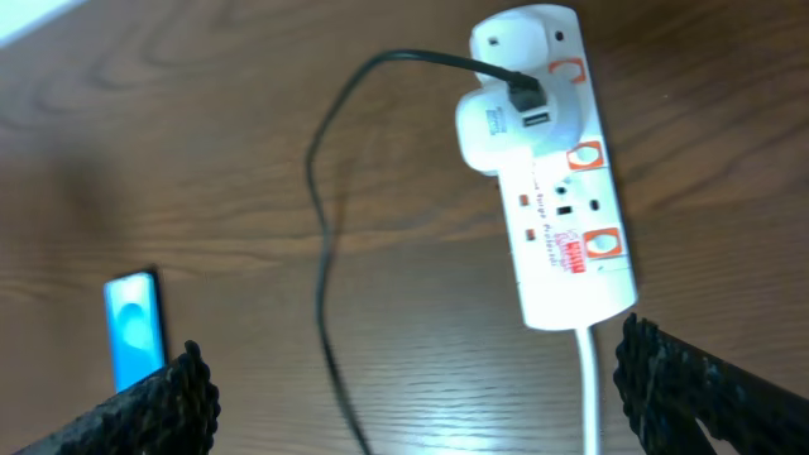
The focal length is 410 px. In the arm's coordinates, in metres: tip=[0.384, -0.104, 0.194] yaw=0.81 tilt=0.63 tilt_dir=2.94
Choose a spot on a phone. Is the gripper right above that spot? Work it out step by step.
Phone: at (133, 290)
Spot straight below the gripper: (509, 304)
Gap right in the picture ≈ -0.375 m
Gap up in the picture ≈ -0.001 m
Picture right, in the arm's axes = (cos(yaw), sin(yaw)) = (cos(0.81), sin(0.81)) = (0.689, 0.724)
Picture up, in the arm's axes = (-sin(yaw), cos(yaw)) = (-0.724, 0.689)
Move = gap right × picture right + gap up × picture up = -0.375 × (0.689, 0.724) + (-0.001) × (-0.724, 0.689) = (-0.258, -0.272) m
Target = tip + move = (0.384, -0.104) + (-0.258, -0.272) = (0.126, -0.376) m
Distance to move = √((-0.258)² + (-0.272)²) = 0.375 m
Lined up (within 0.02 m)? 0.375 ≥ 0.02, so no
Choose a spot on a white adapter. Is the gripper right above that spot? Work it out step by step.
White adapter: at (537, 147)
Spot straight below the gripper: (509, 304)
Gap right in the picture ≈ 0.025 m
Gap up in the picture ≈ 0.091 m
Picture right, in the arm's axes = (cos(yaw), sin(yaw)) = (cos(0.81), sin(0.81)) = (0.689, 0.724)
Picture up, in the arm's axes = (-sin(yaw), cos(yaw)) = (-0.724, 0.689)
Move = gap right × picture right + gap up × picture up = 0.025 × (0.689, 0.724) + 0.091 × (-0.724, 0.689) = (-0.049, 0.081) m
Target = tip + move = (0.384, -0.104) + (-0.049, 0.081) = (0.335, -0.023) m
Distance to move = √((-0.049)² + 0.081²) = 0.095 m
Lined up (within 0.02 m)? 0.095 ≥ 0.02, so no
